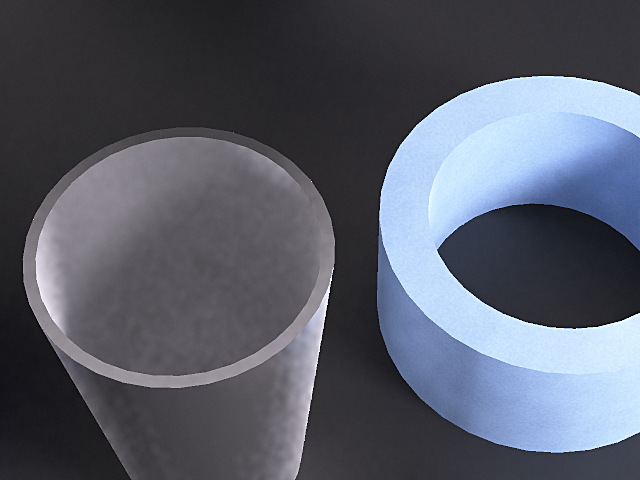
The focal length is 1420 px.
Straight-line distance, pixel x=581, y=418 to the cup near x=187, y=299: 116 millimeters.
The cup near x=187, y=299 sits 401 millimeters from the camera.
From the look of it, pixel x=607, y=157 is 440 millimeters from the camera.
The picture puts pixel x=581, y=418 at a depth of 402 millimeters.
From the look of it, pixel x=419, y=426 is 425 millimeters from the camera.
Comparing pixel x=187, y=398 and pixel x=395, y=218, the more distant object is pixel x=395, y=218.
